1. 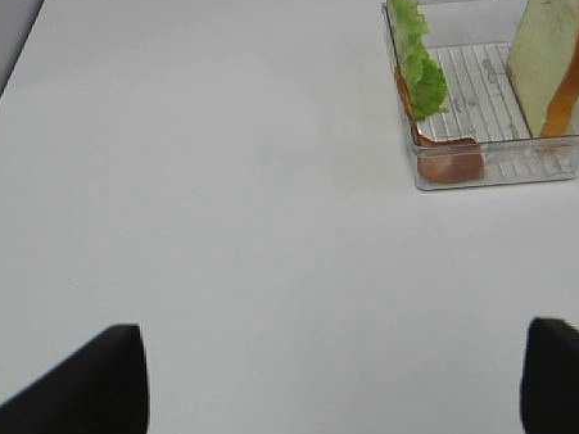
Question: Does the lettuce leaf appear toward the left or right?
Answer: right

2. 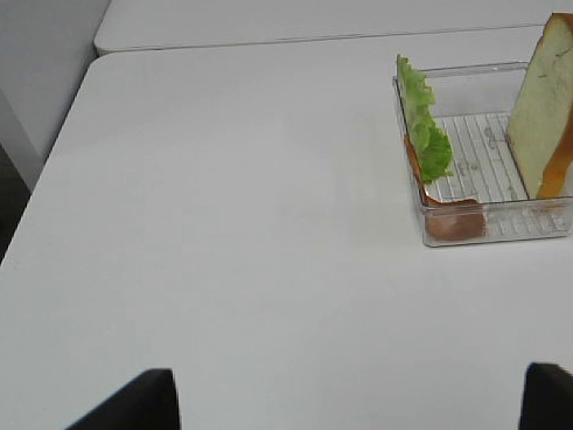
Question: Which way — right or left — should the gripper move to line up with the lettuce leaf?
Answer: right

